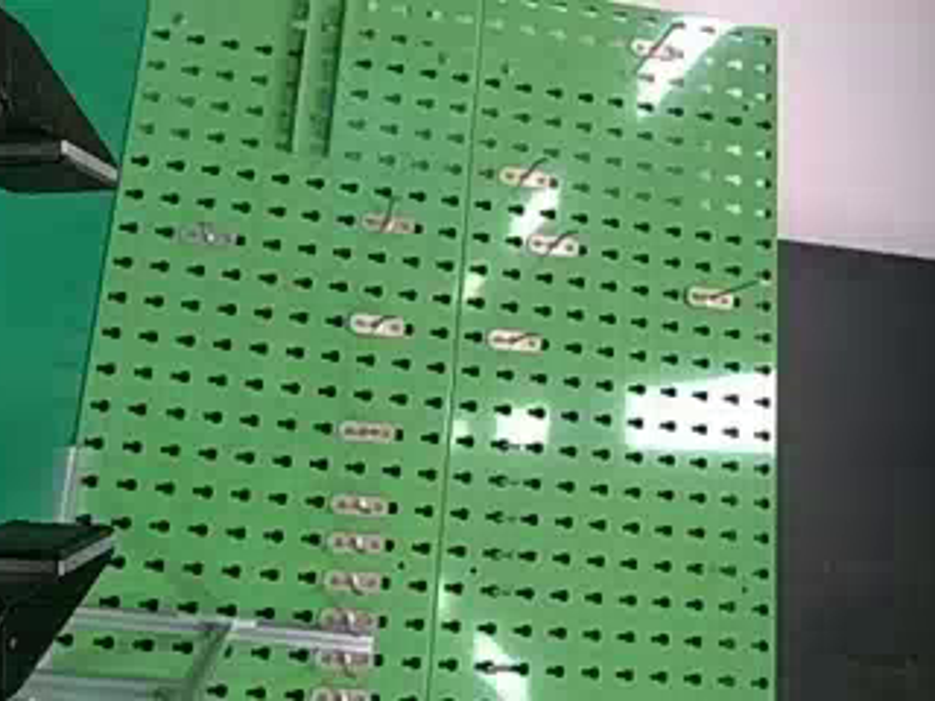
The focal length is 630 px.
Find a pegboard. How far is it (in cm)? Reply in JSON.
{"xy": [430, 360], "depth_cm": 89.6}
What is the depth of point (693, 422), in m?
0.927
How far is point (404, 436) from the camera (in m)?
0.879
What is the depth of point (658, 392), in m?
0.927
